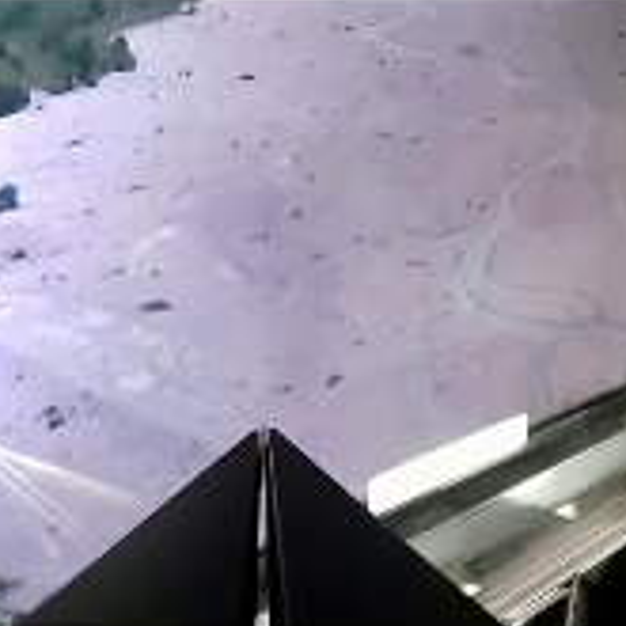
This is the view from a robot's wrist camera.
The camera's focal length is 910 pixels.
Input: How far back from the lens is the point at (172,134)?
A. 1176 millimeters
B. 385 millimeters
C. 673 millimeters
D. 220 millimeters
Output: B
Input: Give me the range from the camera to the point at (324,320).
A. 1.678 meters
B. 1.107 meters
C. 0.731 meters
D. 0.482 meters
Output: D
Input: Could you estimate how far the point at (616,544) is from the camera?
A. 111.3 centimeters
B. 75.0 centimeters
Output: B
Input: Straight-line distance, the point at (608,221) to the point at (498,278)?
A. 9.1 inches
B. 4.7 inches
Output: B
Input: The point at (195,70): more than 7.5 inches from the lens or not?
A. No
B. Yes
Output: B
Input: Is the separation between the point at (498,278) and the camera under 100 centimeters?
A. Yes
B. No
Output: A
